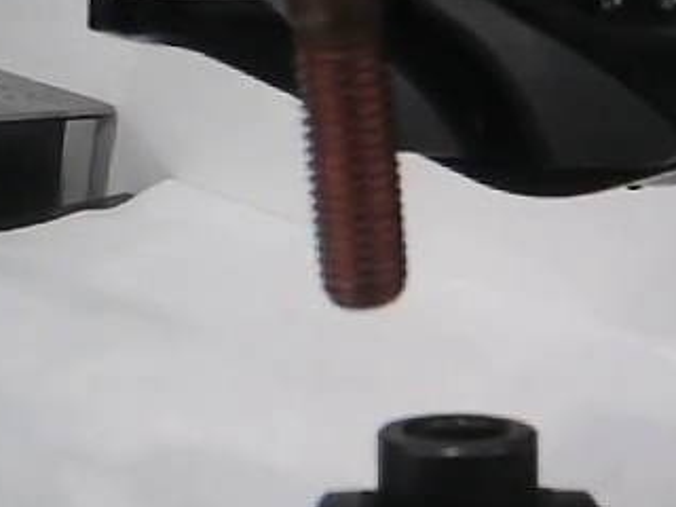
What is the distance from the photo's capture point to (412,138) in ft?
0.502

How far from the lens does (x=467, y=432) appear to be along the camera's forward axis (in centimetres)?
11.4

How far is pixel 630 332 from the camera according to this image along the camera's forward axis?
0.740 m

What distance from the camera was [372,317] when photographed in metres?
0.664

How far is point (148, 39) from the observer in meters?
0.188

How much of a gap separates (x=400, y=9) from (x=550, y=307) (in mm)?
675

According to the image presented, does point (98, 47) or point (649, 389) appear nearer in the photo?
point (649, 389)

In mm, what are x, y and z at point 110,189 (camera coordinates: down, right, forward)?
(-53, -185, 885)

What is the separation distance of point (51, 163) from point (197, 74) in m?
0.129

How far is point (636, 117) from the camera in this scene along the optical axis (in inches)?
4.98

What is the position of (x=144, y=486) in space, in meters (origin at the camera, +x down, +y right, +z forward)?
(0.091, -0.075, 0.416)

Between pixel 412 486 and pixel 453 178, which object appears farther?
pixel 453 178

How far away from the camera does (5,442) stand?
430 millimetres

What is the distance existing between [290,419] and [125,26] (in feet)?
1.106

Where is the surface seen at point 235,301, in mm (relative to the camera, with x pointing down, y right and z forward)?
(29, -62, 642)

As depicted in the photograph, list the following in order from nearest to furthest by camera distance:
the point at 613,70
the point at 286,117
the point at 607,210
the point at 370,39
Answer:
the point at 370,39 < the point at 613,70 < the point at 607,210 < the point at 286,117

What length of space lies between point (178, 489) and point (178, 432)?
4.9 centimetres

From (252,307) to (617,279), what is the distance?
27.1 cm

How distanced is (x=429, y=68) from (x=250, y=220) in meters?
0.685

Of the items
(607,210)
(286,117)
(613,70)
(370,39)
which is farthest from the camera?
(286,117)

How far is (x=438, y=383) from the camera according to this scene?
1.903 feet

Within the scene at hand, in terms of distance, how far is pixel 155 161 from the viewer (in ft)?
2.845

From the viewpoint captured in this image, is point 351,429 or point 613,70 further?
point 351,429
